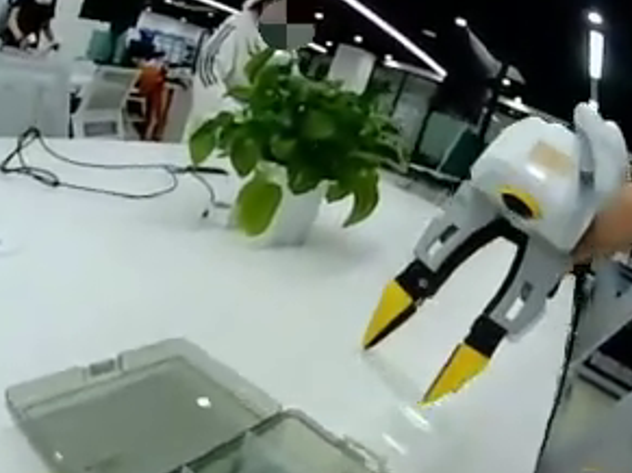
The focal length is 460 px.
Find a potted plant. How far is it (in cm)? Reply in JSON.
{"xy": [305, 139], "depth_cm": 66.9}
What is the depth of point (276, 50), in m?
0.720
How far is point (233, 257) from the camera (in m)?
0.649
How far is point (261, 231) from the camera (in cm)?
71.2
